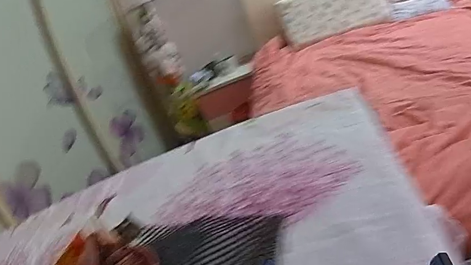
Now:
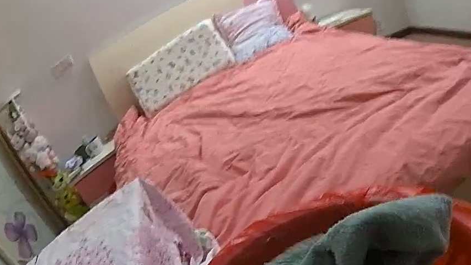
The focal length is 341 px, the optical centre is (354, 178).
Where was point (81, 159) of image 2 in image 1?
[210, 74]
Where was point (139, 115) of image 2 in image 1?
[284, 45]
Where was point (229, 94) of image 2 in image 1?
[388, 46]
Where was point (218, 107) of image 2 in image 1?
[378, 55]
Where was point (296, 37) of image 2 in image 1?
[458, 9]
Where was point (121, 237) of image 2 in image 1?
[360, 140]
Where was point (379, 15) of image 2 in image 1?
out of view
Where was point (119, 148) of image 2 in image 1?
[258, 72]
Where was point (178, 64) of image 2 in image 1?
[334, 7]
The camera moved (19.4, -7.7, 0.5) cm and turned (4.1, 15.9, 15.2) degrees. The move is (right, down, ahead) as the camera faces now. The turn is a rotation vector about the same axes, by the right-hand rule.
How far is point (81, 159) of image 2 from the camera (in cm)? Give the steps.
Same point in image 1: (210, 74)
Lens distortion: too large to triangulate
Estimated depth ≈ 164.8 cm
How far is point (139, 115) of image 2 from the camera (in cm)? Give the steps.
Same point in image 1: (284, 45)
Lens distortion: too large to triangulate
Estimated depth ≈ 179.8 cm
